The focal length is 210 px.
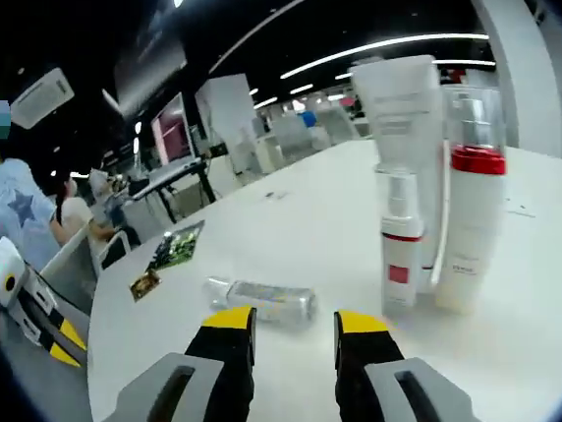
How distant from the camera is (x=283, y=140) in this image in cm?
262.7

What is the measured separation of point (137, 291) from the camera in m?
0.27

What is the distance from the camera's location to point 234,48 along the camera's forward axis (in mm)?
2869

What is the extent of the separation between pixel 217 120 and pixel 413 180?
455.4cm

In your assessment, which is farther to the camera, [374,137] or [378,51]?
[378,51]

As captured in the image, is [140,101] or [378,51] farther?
[378,51]

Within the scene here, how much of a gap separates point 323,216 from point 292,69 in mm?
5281

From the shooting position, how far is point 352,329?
3.27 inches

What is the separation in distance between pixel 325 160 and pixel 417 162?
23.87 inches

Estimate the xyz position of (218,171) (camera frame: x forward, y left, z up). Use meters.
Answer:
(2.021, 0.635, 0.399)

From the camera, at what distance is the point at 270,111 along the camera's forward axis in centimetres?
472.9

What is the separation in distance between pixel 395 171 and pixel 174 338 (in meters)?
0.26

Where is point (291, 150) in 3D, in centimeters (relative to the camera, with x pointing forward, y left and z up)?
(263.7, -13.0, 78.3)

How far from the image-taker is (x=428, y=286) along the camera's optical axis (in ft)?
0.46

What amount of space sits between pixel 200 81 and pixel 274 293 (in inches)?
195.80

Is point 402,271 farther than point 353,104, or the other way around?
point 353,104

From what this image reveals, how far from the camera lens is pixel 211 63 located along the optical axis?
324.9 centimetres

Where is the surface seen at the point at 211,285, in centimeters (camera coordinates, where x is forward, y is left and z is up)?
(20.8, 7.6, -8.1)

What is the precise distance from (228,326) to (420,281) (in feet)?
0.51

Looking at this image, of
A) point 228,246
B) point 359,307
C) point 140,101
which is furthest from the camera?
point 140,101

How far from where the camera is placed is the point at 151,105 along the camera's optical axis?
616mm

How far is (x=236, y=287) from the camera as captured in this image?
18.9 centimetres

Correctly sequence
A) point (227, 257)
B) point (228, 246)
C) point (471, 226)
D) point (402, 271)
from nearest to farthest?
point (471, 226)
point (402, 271)
point (227, 257)
point (228, 246)
